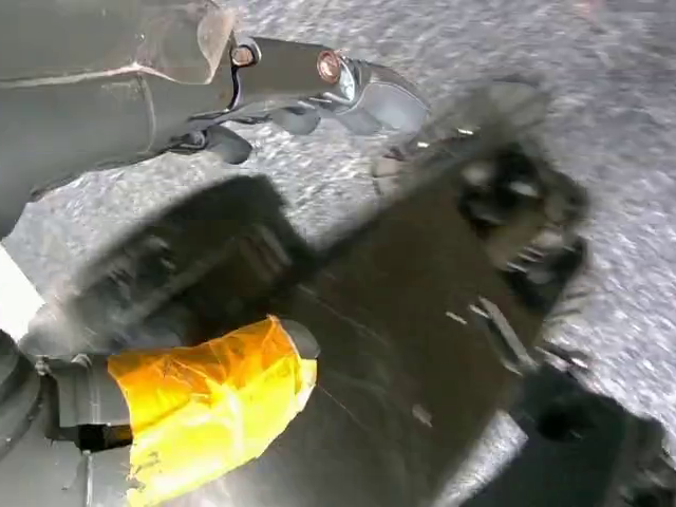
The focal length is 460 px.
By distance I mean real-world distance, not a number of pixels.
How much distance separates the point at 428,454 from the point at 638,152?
24.28 inches

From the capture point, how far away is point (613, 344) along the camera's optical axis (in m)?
0.750

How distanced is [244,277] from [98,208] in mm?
1007

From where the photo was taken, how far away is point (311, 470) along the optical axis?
0.498ft

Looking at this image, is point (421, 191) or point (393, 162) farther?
point (393, 162)

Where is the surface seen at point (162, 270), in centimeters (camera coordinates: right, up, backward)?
(-5.6, -0.6, -14.0)

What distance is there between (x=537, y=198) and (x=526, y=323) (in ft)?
0.200

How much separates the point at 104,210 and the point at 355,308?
1.010 m

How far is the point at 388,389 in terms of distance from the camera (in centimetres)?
16.6

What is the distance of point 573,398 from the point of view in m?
0.376

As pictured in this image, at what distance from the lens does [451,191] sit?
0.686 feet

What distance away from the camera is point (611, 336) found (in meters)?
0.745

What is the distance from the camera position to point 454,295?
0.635 feet

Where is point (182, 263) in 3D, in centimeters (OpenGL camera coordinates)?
(-5.0, -0.3, -14.3)

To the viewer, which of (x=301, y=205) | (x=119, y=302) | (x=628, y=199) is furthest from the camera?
(x=301, y=205)

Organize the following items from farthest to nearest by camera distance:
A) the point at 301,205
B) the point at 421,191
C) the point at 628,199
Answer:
the point at 301,205
the point at 628,199
the point at 421,191

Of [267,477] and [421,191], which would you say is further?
[421,191]

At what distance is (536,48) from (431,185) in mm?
527

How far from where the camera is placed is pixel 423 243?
191 millimetres

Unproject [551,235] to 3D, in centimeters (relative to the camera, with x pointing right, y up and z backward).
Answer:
(10.2, 0.9, -22.4)

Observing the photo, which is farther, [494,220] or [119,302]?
[494,220]

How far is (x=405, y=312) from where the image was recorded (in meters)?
0.178

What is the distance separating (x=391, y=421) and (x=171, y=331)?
0.084 metres
